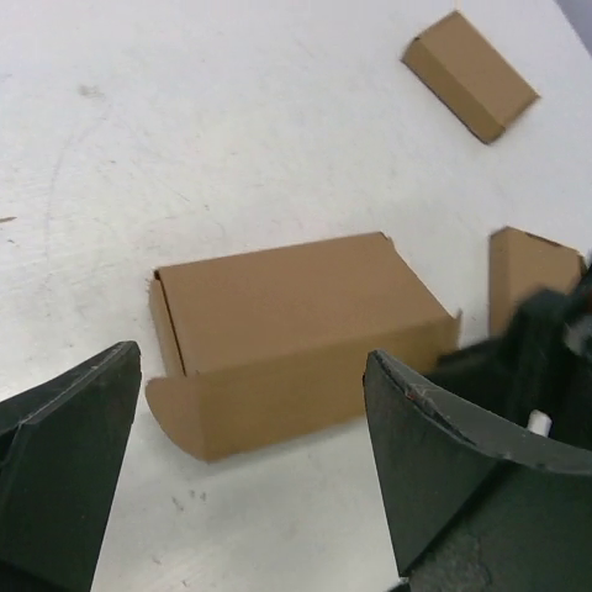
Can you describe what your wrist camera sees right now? I see a brown cardboard box lying on a white, slightly marked surface, with two more brown boxes toward the right side of the view. My dark gripper fingers reach in from the lower left and lower right. Another dark, blurry object is visible at the right edge.
Measure how far the small box near (469, 73) and the paper box near (294, 327) are from each other. [millimeters] Roughly is fine. 371
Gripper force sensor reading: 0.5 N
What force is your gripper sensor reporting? It reports 0.5 N.
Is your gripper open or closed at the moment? My gripper is open, with a wide gap between its two fingers.
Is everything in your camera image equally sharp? No, the dark object at the right edge looks blurry, while the large box is fairly clear.
Could you check which is nearer to the camera, the small box near (469, 73) or the paper box near (294, 327)? paper box
